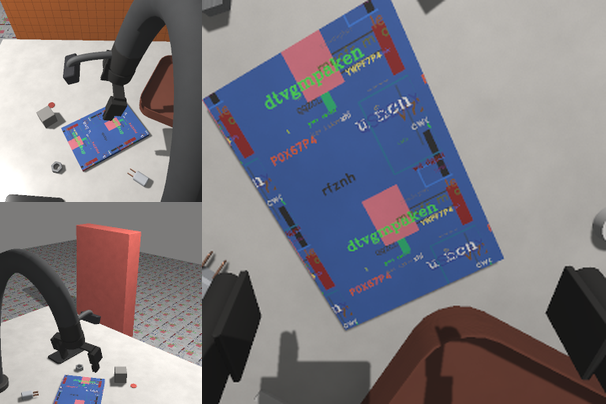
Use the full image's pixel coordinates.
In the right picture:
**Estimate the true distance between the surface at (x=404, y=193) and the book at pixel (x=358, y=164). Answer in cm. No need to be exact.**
4cm.

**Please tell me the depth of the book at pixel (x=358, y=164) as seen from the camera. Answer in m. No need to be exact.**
0.24m.

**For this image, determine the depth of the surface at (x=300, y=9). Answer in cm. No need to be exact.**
22cm.

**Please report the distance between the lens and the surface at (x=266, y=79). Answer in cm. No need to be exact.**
22cm.

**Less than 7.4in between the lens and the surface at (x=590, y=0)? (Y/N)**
N.

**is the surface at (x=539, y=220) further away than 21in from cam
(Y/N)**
N.

